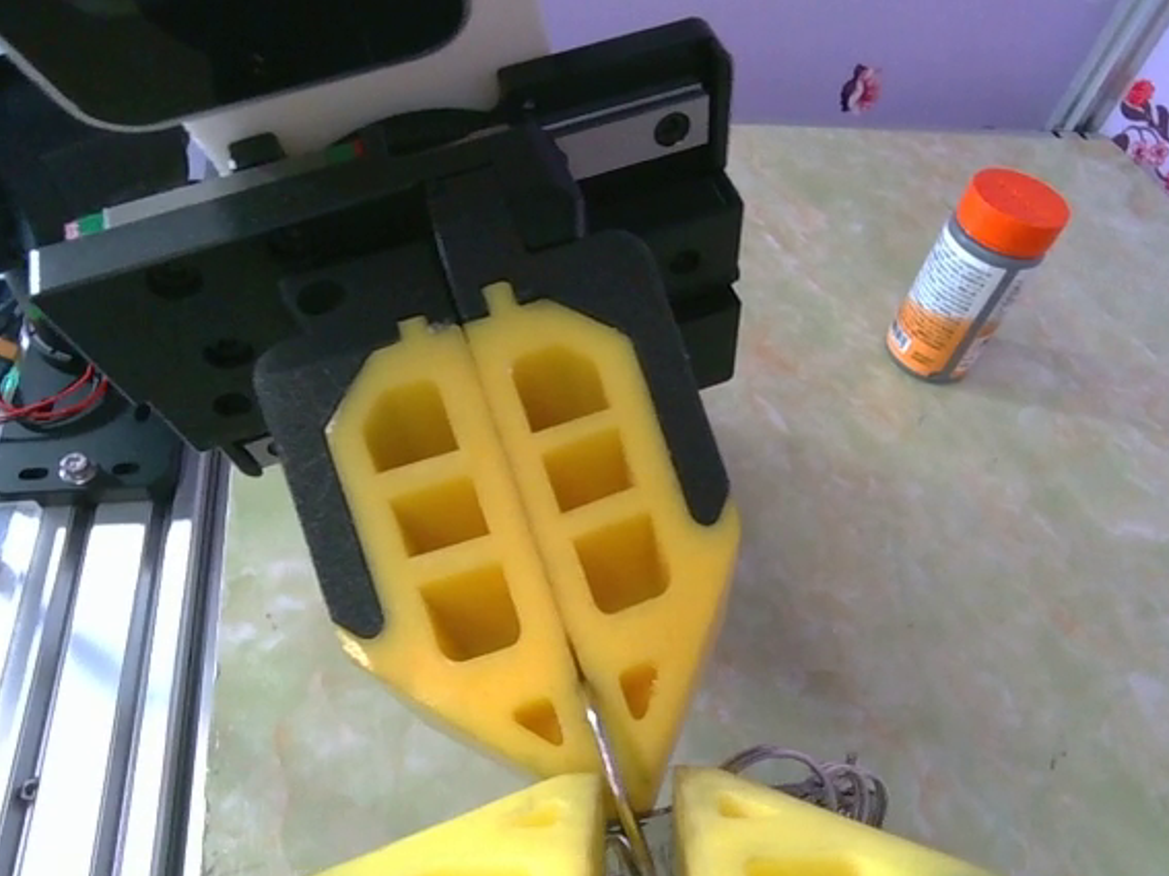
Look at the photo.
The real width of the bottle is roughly forty-eight millimetres.
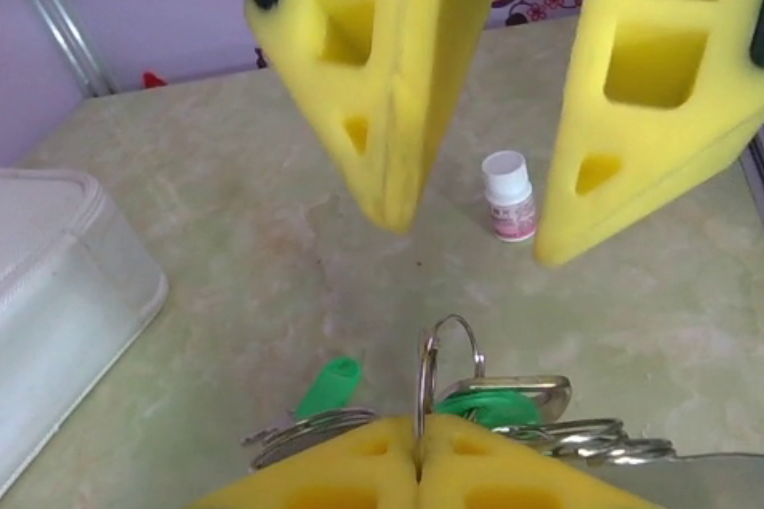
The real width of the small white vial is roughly twenty-five millimetres.
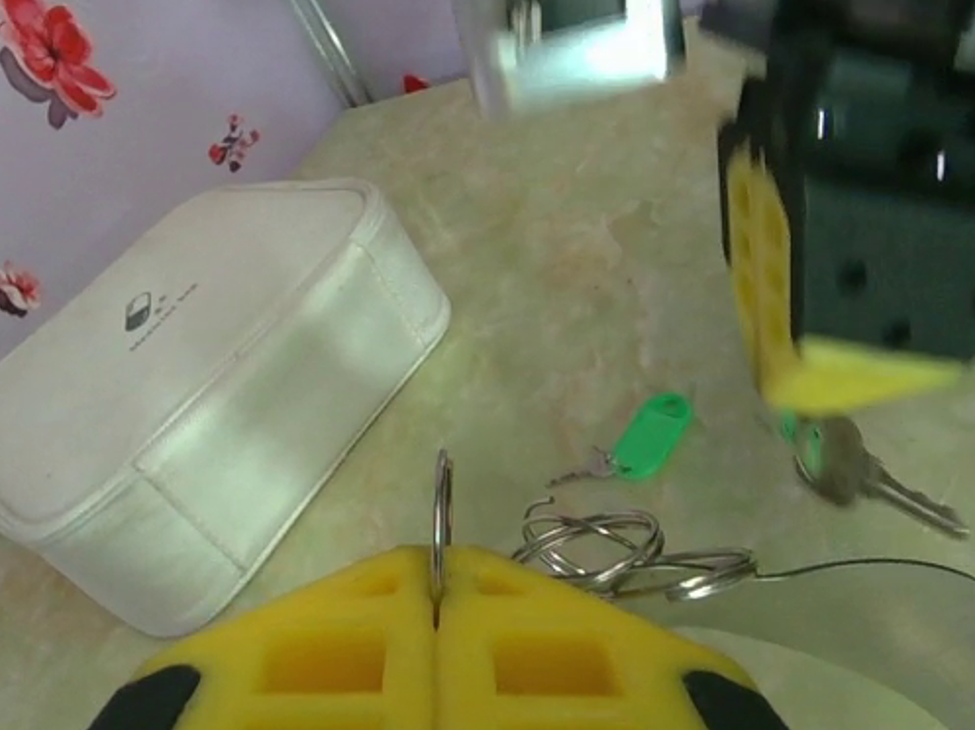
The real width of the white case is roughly two hundred thirty-six millimetres.
